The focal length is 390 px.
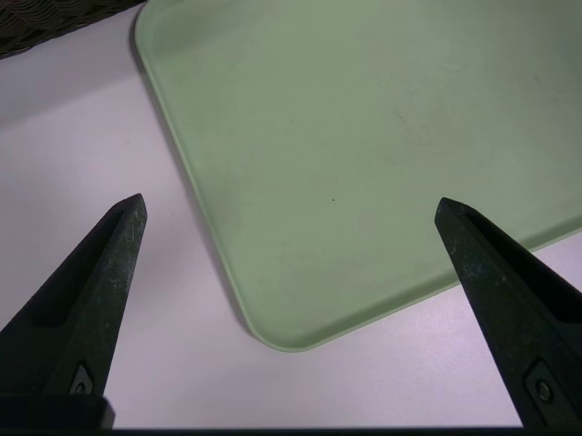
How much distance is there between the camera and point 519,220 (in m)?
0.301

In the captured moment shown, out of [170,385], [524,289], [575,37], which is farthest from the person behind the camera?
[575,37]

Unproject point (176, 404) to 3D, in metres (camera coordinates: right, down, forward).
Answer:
(-0.078, 0.127, 0.260)

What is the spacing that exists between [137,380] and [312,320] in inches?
5.01

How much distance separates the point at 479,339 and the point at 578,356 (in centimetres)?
24.6

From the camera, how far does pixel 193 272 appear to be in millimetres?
269

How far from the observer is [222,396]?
264mm

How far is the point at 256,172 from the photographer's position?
0.912 ft

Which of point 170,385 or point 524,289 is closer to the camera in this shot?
point 524,289

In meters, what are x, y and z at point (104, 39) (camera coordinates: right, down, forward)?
(-0.136, -0.130, 0.273)

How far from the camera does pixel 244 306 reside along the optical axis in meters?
0.270

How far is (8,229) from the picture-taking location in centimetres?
25.4

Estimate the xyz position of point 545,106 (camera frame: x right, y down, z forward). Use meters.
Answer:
(0.193, -0.084, 0.311)

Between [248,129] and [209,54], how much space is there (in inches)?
2.45

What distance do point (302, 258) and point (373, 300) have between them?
5.9 cm

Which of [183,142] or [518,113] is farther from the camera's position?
[518,113]

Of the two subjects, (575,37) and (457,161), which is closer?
(457,161)

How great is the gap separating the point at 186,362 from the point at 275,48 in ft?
0.766

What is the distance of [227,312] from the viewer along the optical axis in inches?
10.61

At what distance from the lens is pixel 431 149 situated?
297mm

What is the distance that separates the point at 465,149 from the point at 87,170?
0.901 ft

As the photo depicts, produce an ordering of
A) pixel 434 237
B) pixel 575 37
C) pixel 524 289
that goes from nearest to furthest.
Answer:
pixel 524 289
pixel 434 237
pixel 575 37

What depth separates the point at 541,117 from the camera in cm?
31.0
